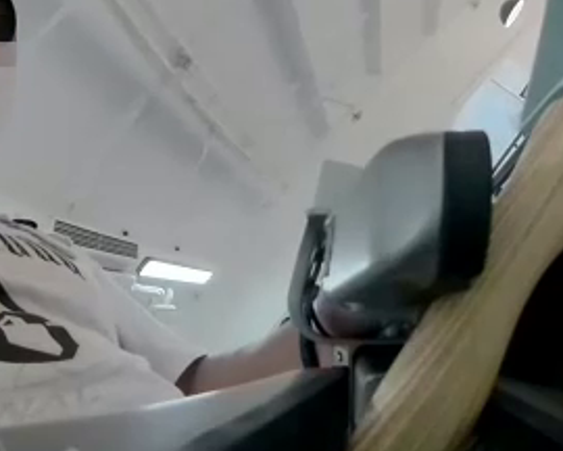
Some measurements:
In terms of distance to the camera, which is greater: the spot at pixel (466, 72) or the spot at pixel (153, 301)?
The spot at pixel (466, 72) is further.

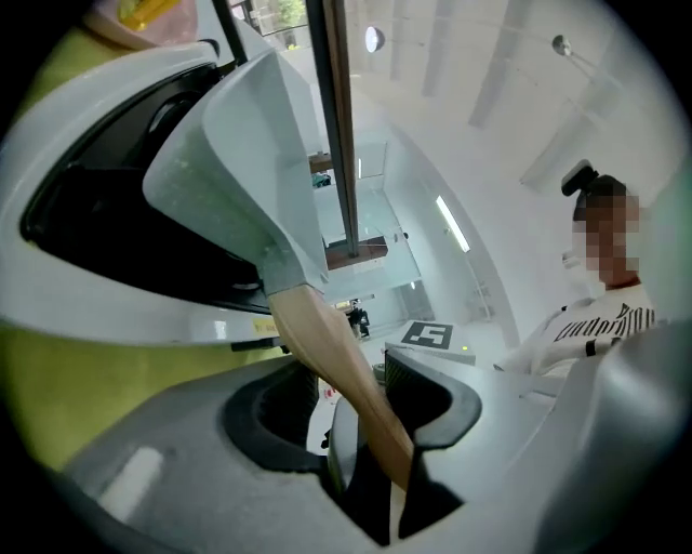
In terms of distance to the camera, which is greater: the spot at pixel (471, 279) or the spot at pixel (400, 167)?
The spot at pixel (400, 167) is further.

